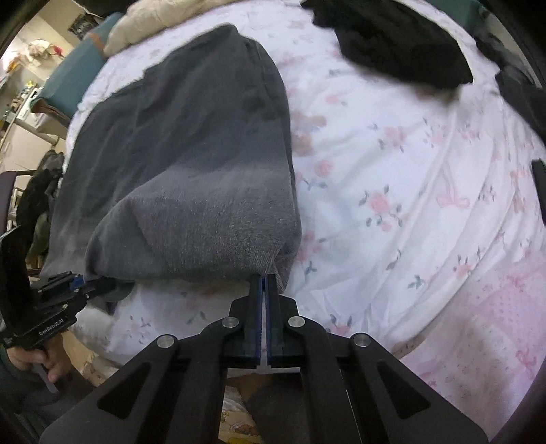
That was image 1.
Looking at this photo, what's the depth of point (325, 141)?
~21.8 cm
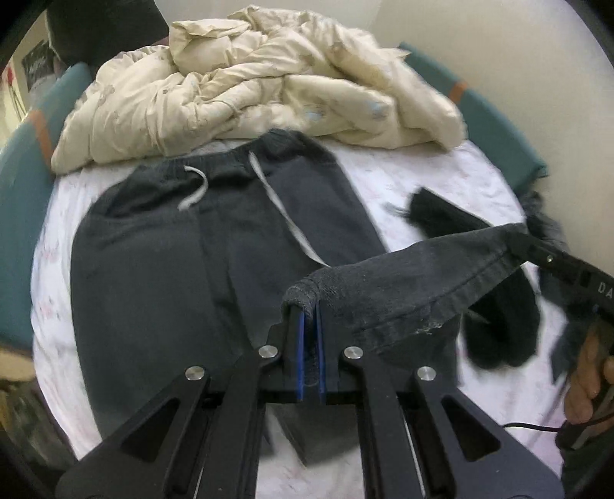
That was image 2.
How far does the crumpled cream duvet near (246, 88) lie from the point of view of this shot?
~42.3 cm
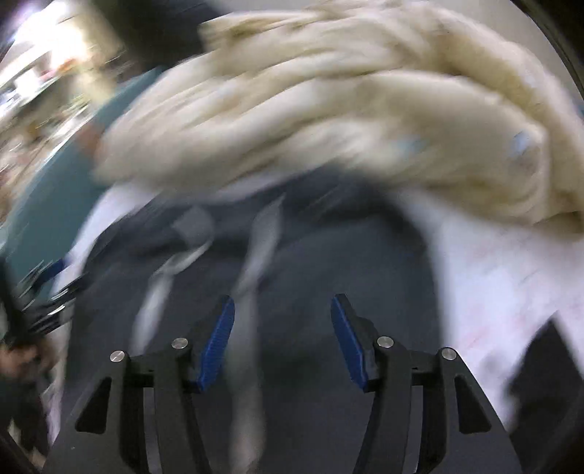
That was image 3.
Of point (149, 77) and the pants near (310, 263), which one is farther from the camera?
Point (149, 77)
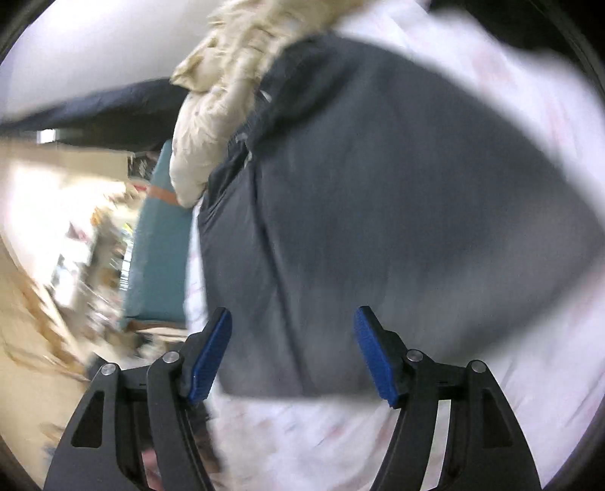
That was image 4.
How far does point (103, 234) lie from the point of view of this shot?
~244.0 cm
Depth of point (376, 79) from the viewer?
~19.3 cm
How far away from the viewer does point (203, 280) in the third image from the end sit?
~30.0 cm
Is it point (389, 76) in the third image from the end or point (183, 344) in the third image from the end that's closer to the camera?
Point (183, 344) in the third image from the end
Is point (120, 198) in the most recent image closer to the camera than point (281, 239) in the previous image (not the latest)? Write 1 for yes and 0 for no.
0
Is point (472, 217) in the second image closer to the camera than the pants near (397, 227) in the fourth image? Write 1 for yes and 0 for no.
0
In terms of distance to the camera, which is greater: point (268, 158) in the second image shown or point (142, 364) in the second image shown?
Point (268, 158) in the second image shown
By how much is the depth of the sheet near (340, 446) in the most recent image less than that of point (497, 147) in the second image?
47.7 cm
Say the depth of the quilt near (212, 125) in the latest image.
~48.3 cm
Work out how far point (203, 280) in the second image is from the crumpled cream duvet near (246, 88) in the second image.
~41.1 cm
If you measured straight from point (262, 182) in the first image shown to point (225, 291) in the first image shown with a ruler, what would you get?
~10.8 cm
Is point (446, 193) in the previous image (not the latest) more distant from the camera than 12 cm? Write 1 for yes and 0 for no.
1
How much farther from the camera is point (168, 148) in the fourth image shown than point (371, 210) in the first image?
67.8 cm
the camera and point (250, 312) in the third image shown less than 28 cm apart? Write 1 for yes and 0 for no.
1
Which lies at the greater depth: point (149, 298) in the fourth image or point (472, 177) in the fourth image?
Point (149, 298) in the fourth image
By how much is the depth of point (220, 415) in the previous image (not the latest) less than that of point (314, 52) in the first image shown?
10.7 cm
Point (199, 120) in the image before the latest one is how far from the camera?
~26.8 cm
